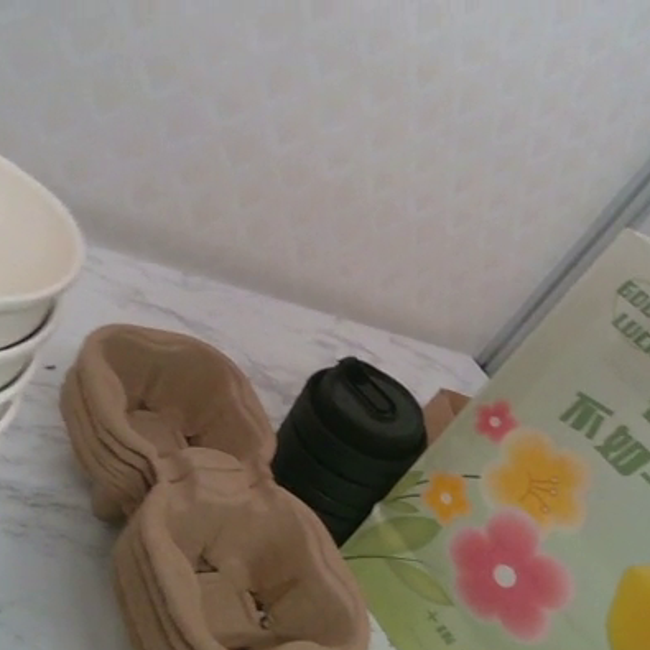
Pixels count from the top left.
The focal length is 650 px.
lateral delta fingertips to the carrier
A: 42 millimeters left
B: 42 millimeters right
A
What depth would a depth sensor at the camera report for the carrier?
A: 315 millimeters
B: 501 millimeters
C: 198 millimeters
A
